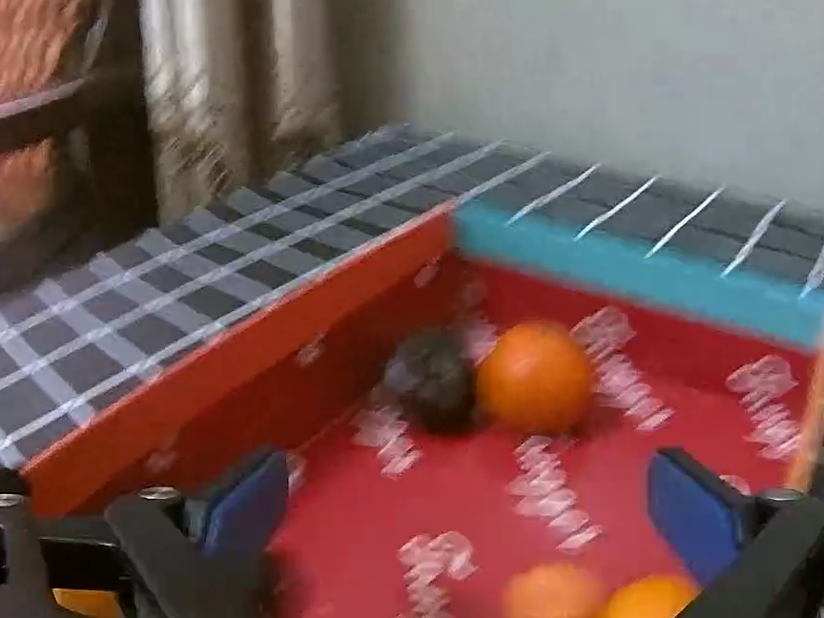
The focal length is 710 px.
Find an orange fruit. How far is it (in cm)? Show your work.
Position in the image: (536, 374)
Edge pixels: (476, 373), (592, 380)
Apparent size = √((592 − 476)² + (380 − 373)²) = 116 px
True size ≈ 4.2 cm
Distance = focal length × true size ÷ apparent size = 710 × 4.2 ÷ 116 = 25.7 cm
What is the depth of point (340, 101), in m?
0.710
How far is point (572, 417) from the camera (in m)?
0.249
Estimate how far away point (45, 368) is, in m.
0.299
